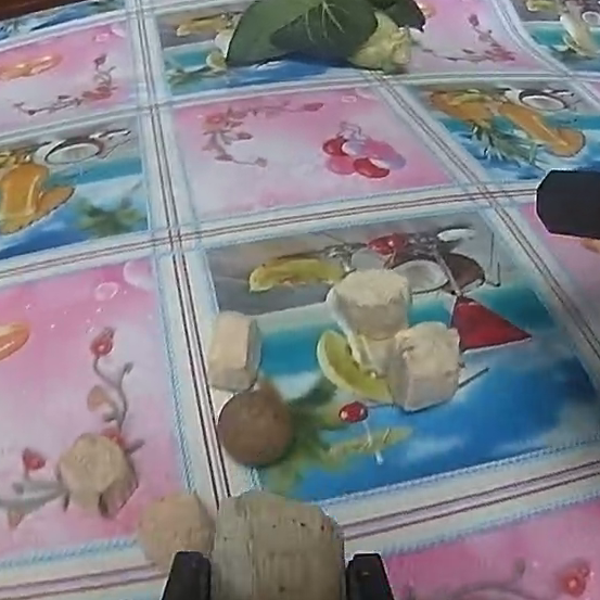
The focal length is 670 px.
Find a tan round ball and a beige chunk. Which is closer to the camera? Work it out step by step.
Tan round ball: at (258, 431), depth ≈ 19.1 cm
Beige chunk: at (276, 548), depth ≈ 11.2 cm
Comparison: 11.2 < 19.1
Closer: beige chunk
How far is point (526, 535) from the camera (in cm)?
18.1
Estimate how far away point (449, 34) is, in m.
0.441
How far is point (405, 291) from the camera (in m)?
0.227
